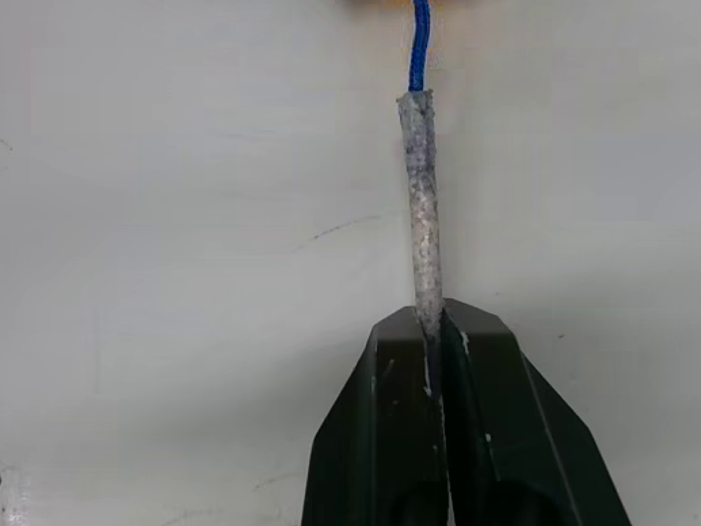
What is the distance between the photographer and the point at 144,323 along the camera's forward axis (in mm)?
100

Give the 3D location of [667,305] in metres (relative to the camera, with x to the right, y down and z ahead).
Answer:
(0.061, 0.008, 0.097)

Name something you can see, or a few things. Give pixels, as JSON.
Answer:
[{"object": "thin dark-blue lace", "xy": [419, 22]}]

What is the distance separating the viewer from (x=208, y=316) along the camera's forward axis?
3.92 inches

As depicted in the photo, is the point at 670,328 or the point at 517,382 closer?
the point at 517,382

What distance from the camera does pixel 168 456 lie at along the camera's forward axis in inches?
3.68

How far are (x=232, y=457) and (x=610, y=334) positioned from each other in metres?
0.073

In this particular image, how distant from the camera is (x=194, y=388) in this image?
0.096 metres

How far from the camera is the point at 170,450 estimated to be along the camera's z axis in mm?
94

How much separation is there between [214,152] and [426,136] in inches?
1.65

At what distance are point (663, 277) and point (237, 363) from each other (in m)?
0.082

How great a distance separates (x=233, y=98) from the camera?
11.0cm

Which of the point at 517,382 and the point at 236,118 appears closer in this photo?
the point at 517,382

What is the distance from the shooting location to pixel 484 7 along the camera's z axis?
11.2cm

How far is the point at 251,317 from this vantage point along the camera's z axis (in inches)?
3.90

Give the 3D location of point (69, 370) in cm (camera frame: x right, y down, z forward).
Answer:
(-5.1, 2.0, 9.8)

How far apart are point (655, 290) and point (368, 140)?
63 mm
